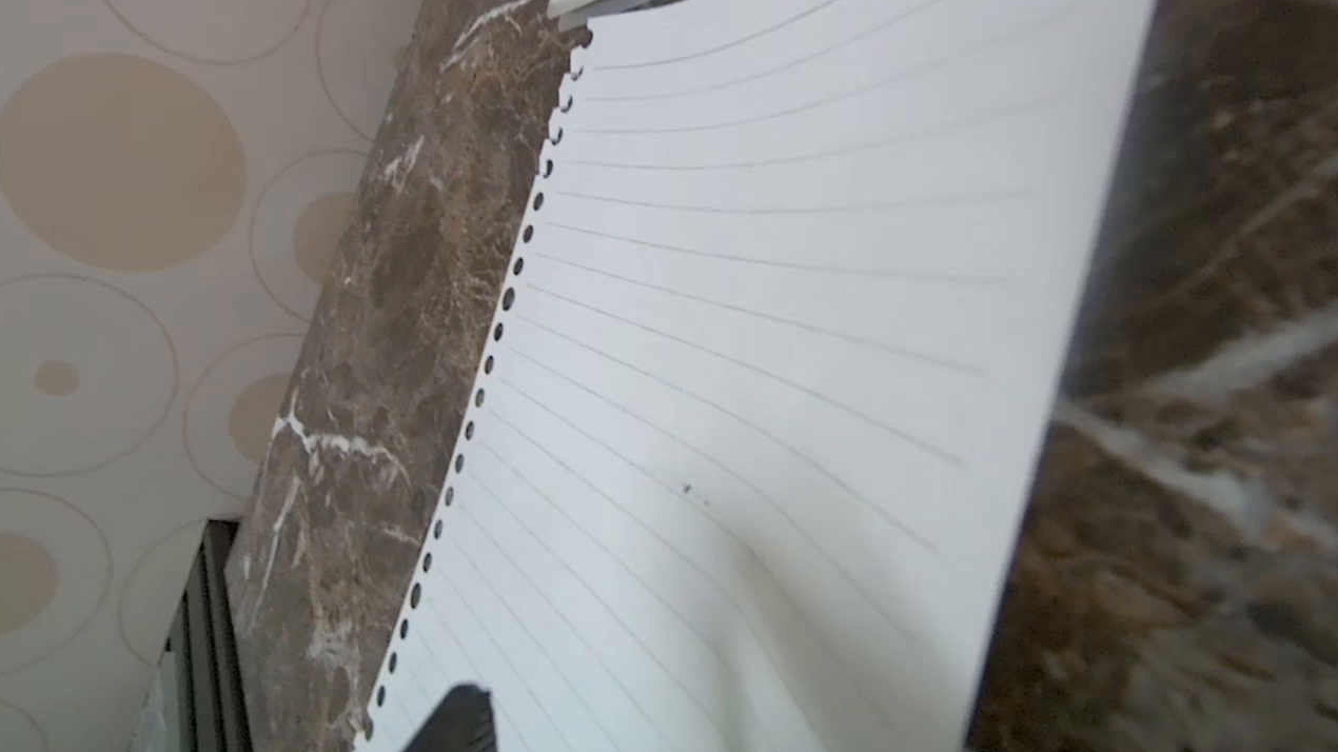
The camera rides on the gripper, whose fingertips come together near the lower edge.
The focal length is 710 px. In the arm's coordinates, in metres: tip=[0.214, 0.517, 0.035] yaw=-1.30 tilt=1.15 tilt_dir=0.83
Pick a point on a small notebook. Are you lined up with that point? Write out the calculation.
Small notebook: at (758, 420)
Where the gripper would land if lowered vertically: (766, 710)
Error right in the image ≈ 0.001 m
Error up in the image ≈ 0.041 m
Image right, in the arm's axes = (cos(yaw), sin(yaw)) = (cos(-1.30), sin(-1.30)) = (0.267, -0.964)
Image up, in the arm's axes = (-sin(yaw), cos(yaw)) = (0.964, 0.267)
Move = error right × image right + error up × image up = 0.001 × (0.267, -0.964) + 0.041 × (0.964, 0.267) = (0.040, 0.010) m
New position = tip + move = (0.214, 0.517) + (0.040, 0.010) = (0.254, 0.527) m
Length of the move = √(0.040² + 0.010²) = 0.041 m
Lined up (within 0.02 m)? 0.041 ≥ 0.02, so no
